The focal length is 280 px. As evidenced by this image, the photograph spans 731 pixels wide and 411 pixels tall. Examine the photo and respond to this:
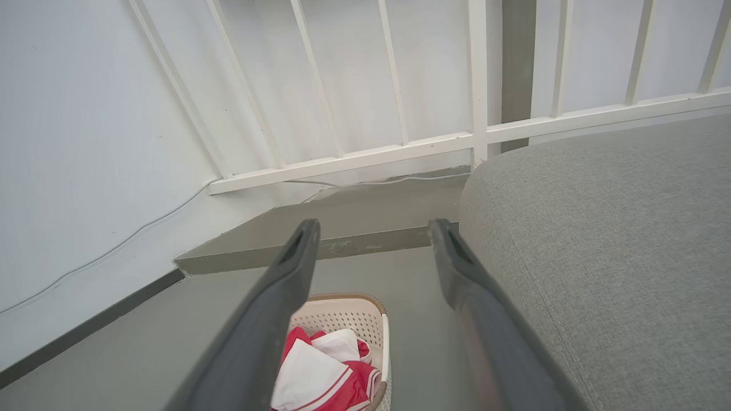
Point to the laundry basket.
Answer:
[348, 313]

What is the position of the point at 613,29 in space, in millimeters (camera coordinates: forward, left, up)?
(683, -630, 445)

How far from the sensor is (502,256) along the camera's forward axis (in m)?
0.33

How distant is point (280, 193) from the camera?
1.08 m

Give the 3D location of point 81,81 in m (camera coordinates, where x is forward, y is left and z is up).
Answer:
(0.658, 0.710, 0.305)

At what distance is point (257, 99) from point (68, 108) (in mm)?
457

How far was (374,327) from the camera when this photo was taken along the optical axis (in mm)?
558

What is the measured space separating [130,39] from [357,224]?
30.74 inches

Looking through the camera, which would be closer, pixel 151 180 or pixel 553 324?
pixel 553 324

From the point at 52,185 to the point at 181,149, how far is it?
31.7 cm

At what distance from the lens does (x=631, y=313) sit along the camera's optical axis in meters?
0.20

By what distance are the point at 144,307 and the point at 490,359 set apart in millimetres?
1131

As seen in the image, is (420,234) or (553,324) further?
(420,234)

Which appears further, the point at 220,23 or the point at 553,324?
the point at 220,23

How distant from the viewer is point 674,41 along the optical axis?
650mm

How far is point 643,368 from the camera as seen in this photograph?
177 mm

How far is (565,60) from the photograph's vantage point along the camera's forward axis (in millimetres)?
662

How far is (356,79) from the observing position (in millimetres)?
954
